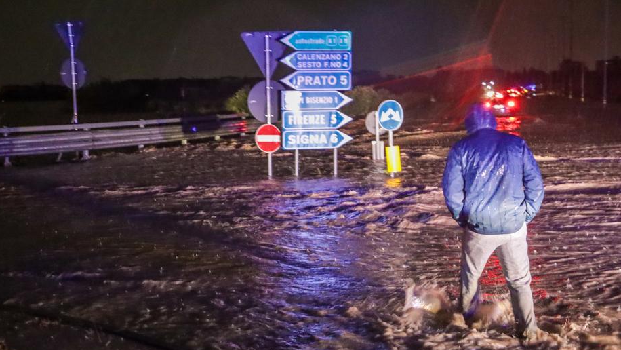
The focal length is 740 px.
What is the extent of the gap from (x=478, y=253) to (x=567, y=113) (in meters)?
42.0

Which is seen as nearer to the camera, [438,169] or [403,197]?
[403,197]

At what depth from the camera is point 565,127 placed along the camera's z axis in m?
32.3

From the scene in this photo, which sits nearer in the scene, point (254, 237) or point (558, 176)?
point (254, 237)

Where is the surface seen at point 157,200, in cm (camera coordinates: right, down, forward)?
(-282, 47, 1356)

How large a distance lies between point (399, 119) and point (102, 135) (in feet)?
35.3

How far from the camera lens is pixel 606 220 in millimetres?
10894

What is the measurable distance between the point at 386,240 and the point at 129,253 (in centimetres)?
335

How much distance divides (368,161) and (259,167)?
3.05 meters

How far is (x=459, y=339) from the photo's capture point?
581cm

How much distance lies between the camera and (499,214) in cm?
548

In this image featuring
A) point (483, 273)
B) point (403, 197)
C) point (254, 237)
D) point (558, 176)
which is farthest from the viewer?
point (558, 176)

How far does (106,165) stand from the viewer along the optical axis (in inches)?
800

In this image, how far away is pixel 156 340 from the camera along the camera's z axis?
5886mm

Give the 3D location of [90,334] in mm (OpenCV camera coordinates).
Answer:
(-1795, 1303, 5993)

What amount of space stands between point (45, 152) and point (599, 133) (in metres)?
19.9

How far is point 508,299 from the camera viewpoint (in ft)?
22.5

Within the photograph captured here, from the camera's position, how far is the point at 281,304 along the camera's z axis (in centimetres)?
696

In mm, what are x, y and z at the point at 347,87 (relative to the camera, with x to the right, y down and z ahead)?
(868, -2048, 17333)

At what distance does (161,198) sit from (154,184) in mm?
2041

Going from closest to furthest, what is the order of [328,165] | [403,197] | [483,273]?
[483,273], [403,197], [328,165]

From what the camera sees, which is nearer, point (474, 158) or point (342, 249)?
point (474, 158)

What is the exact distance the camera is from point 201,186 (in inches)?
608
